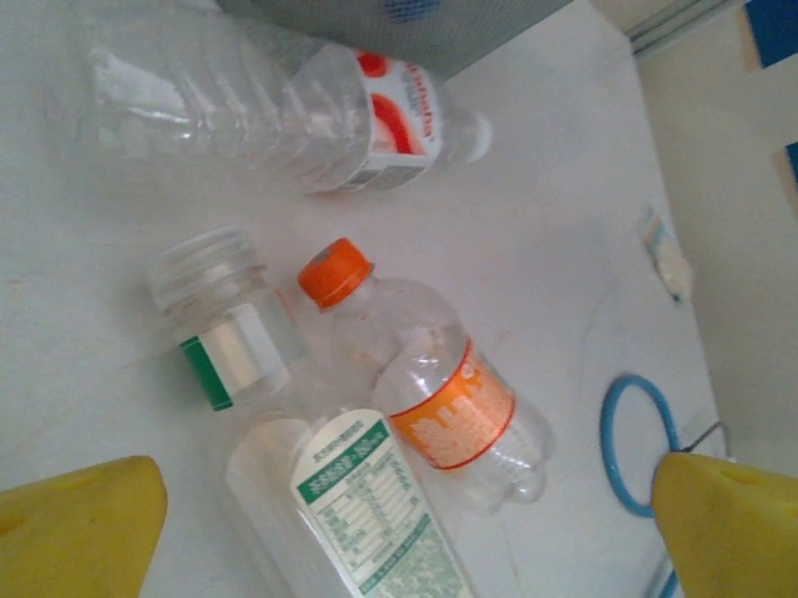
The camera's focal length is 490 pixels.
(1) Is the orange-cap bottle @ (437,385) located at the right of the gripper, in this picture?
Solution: Yes
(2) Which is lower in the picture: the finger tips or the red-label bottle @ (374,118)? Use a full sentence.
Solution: In the picture, the finger tips appear lower than the red-label bottle @ (374,118).
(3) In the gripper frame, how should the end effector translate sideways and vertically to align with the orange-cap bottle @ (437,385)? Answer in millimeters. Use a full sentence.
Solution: Move the gripper 14 mm to the right and 55 mm down.
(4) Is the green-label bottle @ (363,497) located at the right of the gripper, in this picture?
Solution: No
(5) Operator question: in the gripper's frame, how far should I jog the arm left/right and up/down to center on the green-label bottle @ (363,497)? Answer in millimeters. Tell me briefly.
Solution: You'd move 14 mm to the left and 61 mm down.
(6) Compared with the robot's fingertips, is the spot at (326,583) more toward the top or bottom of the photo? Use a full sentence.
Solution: The spot at (326,583) is closer to the bottom edge than the robot's fingertips.
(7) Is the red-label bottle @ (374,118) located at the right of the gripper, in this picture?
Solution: No
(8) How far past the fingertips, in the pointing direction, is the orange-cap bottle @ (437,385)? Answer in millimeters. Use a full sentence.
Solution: In the pointing direction, the distance still to close between the jaws and the orange-cap bottle @ (437,385) is 107 mm.
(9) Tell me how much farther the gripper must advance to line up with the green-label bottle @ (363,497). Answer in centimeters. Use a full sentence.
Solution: Along where the gripper points, the separation between its tips and the green-label bottle @ (363,497) is 5.1 cm.
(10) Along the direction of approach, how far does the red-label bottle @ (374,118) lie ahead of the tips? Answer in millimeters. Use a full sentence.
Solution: Along the gripper's pointing direction, the red-label bottle @ (374,118) lies ahead of the fingertips by 158 mm.
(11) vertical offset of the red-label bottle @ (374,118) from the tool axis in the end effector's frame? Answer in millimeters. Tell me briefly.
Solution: Move the gripper 50 mm up.
